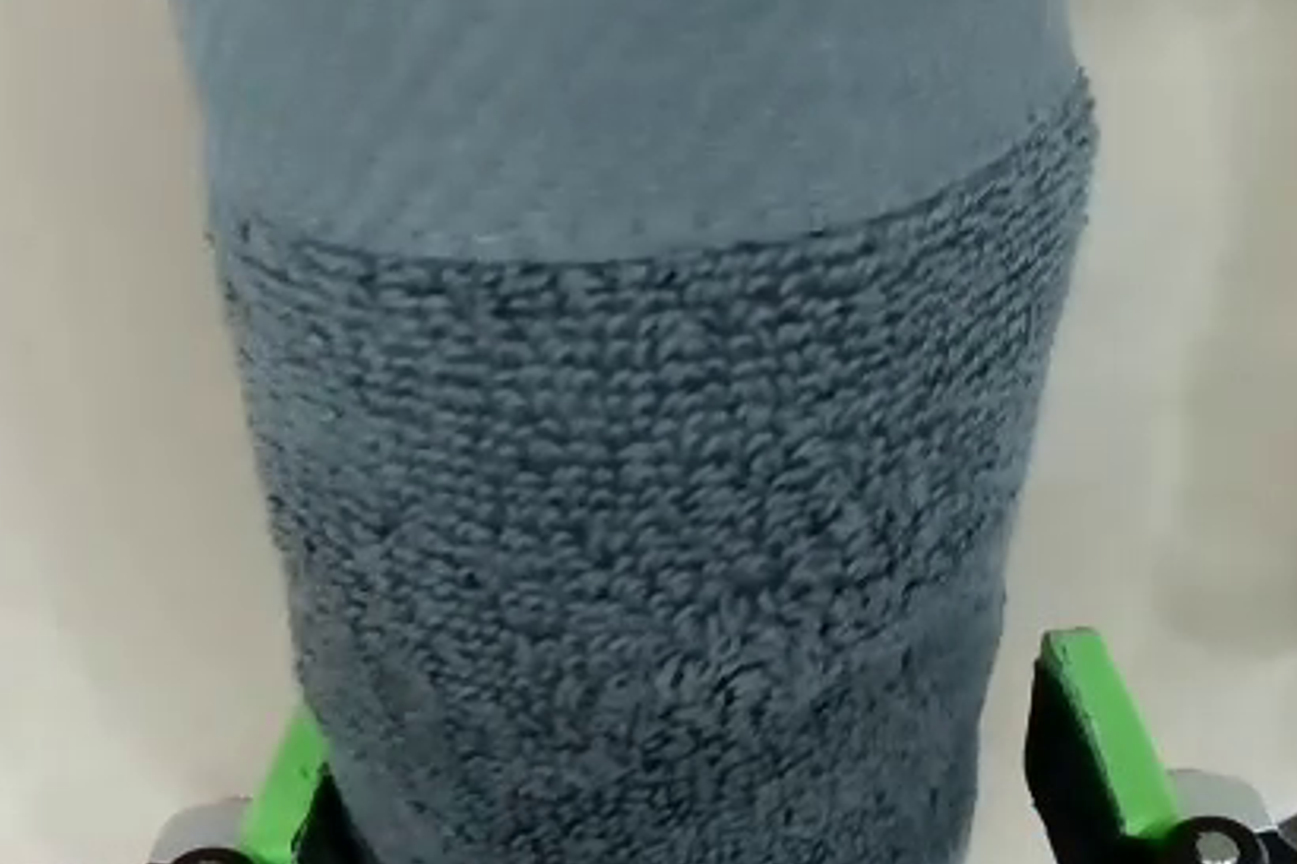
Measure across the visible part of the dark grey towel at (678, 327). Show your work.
Actual span ≈ 6.5 cm
Edges: (244, 388), (1071, 273)
Span in pixels = √((1071 - 244)² + (388 - 273)²) = 835 px
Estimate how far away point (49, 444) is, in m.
0.144
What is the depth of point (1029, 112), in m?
0.077
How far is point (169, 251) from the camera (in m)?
0.137
